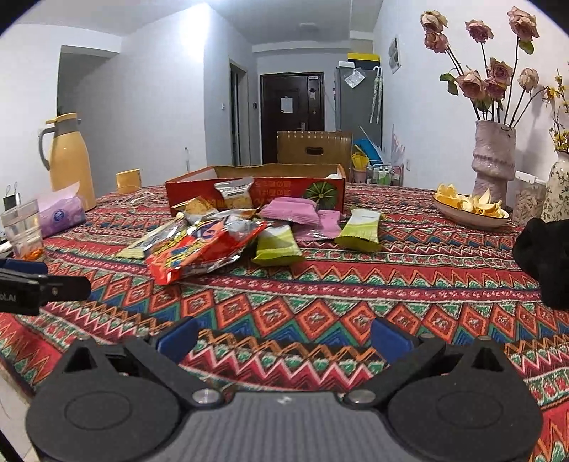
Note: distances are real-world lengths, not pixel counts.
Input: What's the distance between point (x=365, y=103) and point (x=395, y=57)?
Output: 95 cm
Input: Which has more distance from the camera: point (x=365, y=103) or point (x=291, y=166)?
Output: point (x=365, y=103)
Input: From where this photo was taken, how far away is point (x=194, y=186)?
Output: 45 cm
